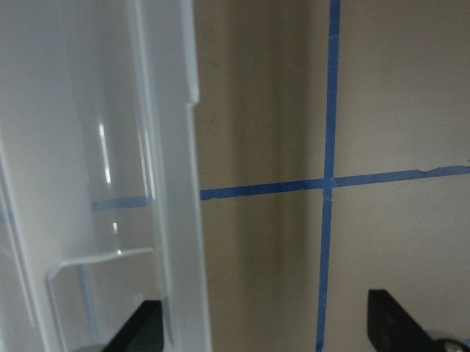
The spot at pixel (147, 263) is 0.0 centimeters above the tabletop.
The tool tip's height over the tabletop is 16.6 centimeters.
